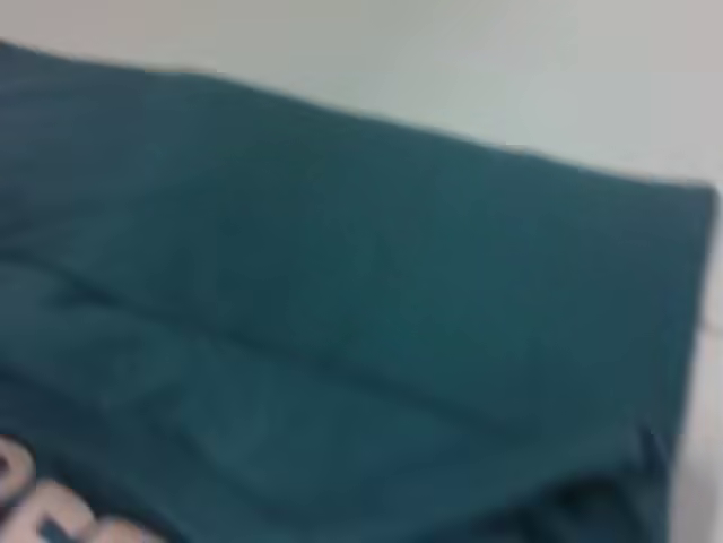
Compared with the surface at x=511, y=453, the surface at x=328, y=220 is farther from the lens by 96 mm.
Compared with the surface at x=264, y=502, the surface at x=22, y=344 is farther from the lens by 57 mm.
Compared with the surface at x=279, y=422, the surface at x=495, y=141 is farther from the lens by 122 mm.
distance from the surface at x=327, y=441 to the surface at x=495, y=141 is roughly 229 mm
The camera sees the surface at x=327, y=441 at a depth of 311 mm.
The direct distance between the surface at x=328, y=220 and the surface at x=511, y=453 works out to 170 mm.
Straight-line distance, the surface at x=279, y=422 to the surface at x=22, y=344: 143 mm.
